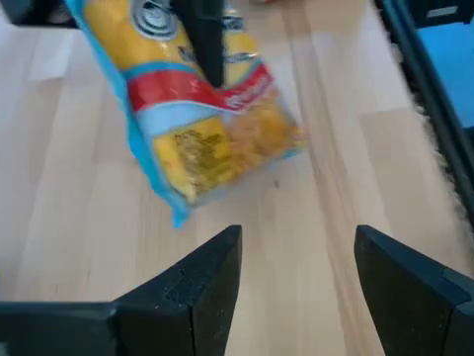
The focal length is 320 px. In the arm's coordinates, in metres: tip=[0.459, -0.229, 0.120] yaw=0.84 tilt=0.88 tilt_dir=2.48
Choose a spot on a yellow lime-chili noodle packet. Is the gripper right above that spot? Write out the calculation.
Yellow lime-chili noodle packet: at (208, 132)
Going straight down, the gripper lands at: (297, 299)
Error right in the picture ≈ -0.043 m
Error up in the picture ≈ 0.068 m
Picture right, in the arm's axes = (cos(yaw), sin(yaw)) = (cos(0.84), sin(0.84)) = (0.667, 0.745)
Picture up, in the arm's axes = (-sin(yaw), cos(yaw)) = (-0.745, 0.667)
Move = error right · picture right + error up · picture up = -0.043 · (0.667, 0.745) + 0.068 · (-0.745, 0.667) = (-0.079, 0.013) m
Target = tip + move = (0.459, -0.229) + (-0.079, 0.013) = (0.380, -0.216) m
Distance to move = √((-0.079)² + 0.013²) = 0.080 m
Lined up (within 0.02 m)? 0.080 ≥ 0.02, so no
